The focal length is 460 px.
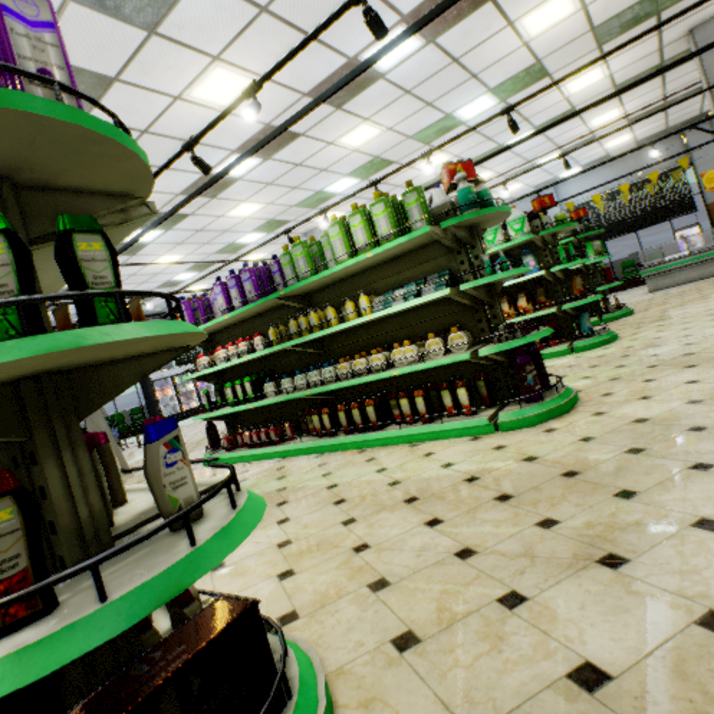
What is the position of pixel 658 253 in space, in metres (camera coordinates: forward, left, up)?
(18.16, -11.33, 3.97)

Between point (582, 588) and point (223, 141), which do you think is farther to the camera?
point (223, 141)

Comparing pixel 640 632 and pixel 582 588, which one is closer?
pixel 640 632

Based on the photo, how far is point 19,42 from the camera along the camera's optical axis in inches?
45.0

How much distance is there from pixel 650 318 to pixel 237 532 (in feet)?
30.9

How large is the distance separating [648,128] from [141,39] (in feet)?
53.3

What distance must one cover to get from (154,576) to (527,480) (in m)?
2.45

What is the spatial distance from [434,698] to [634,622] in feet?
2.27

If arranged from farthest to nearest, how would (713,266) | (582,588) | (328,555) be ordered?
(713,266), (328,555), (582,588)

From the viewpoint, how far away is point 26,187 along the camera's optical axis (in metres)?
1.33

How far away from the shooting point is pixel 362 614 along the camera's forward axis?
2018 mm

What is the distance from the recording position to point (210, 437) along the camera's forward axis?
6.86 metres

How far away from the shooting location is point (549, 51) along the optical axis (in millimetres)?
8069

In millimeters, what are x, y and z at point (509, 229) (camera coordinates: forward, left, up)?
(7540, -2422, 2082)

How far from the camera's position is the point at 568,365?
21.0 feet

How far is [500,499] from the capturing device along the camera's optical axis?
2792 millimetres

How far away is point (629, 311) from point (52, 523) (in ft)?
36.3

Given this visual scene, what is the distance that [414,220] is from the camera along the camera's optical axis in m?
4.41

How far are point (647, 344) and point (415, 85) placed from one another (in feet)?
17.9

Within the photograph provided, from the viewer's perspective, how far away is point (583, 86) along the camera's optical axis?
33.3ft

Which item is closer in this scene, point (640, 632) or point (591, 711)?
point (591, 711)

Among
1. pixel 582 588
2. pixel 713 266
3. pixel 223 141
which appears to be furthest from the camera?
pixel 713 266

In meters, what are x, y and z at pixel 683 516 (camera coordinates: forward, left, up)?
(2.12, -1.39, -0.68)
